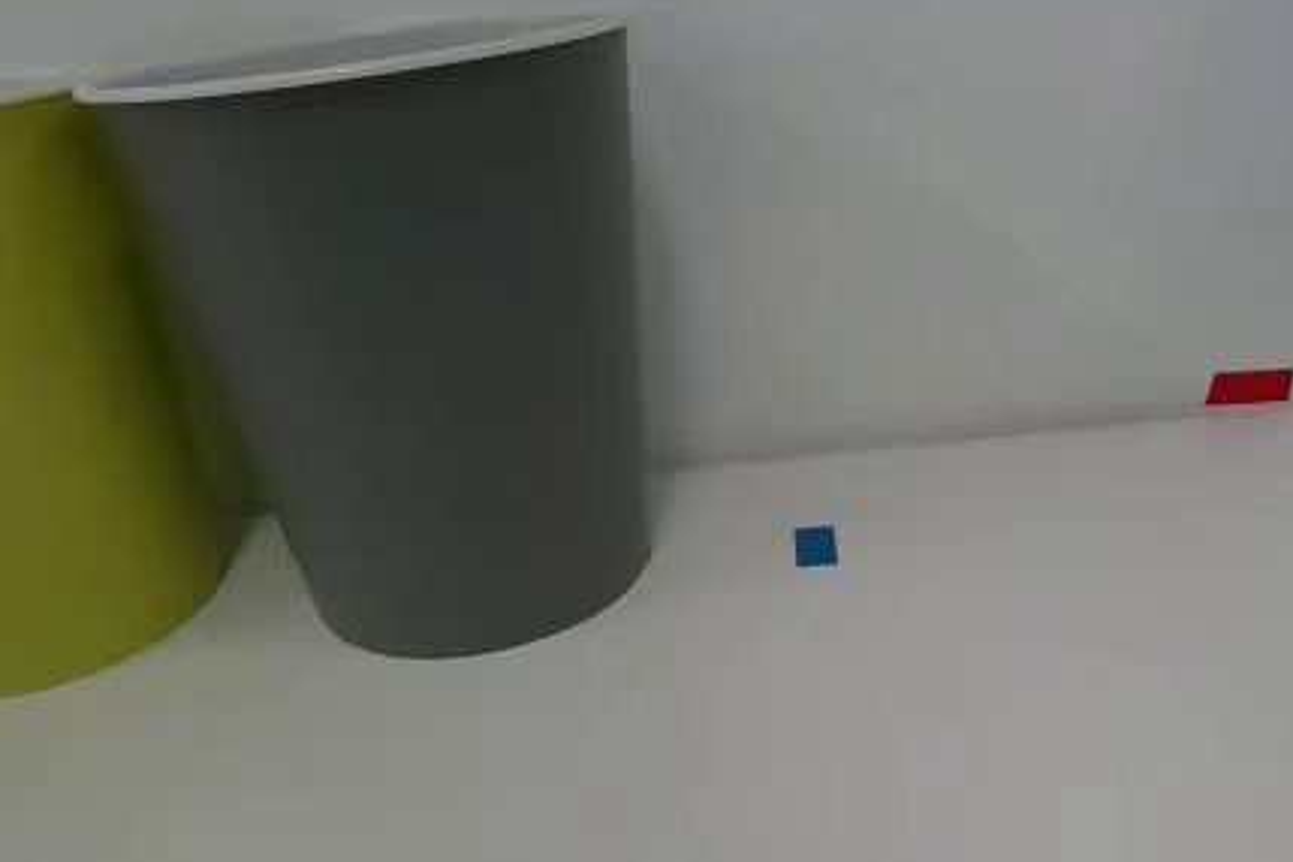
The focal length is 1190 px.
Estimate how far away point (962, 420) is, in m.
0.63
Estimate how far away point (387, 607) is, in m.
0.50
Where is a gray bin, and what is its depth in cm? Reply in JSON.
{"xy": [408, 330], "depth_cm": 43.1}
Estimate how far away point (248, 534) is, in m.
0.67
